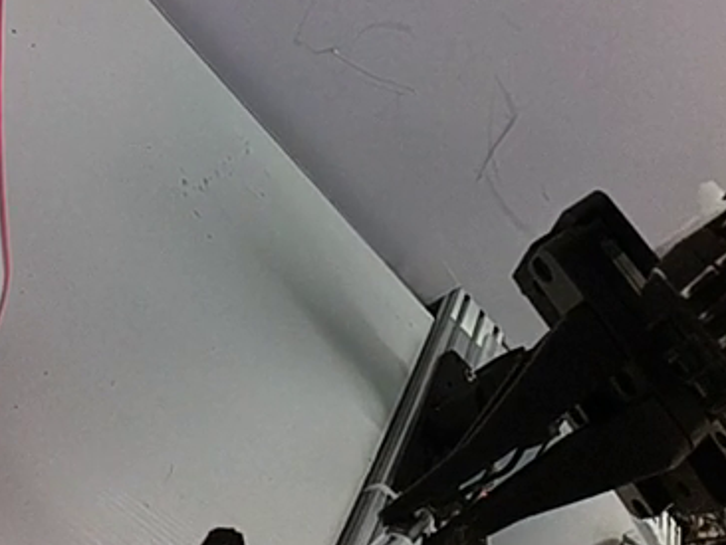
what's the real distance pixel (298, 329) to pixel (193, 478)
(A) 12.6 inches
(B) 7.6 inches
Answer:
(B) 7.6 inches
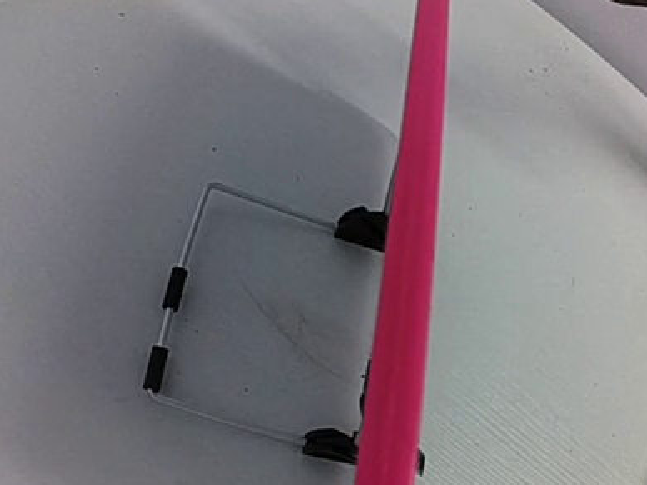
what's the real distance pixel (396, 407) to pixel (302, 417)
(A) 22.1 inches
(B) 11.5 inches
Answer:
(B) 11.5 inches
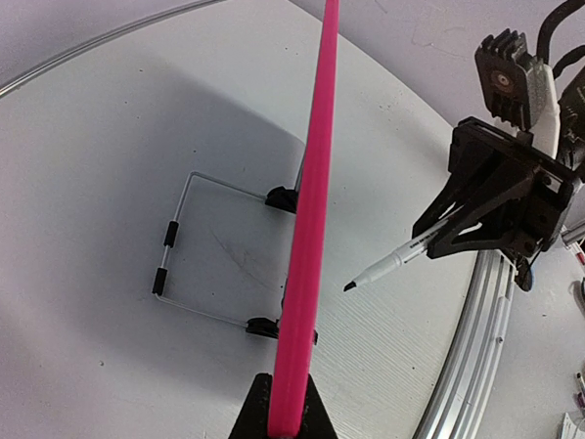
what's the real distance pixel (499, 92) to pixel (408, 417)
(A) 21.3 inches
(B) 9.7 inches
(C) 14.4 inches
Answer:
(C) 14.4 inches
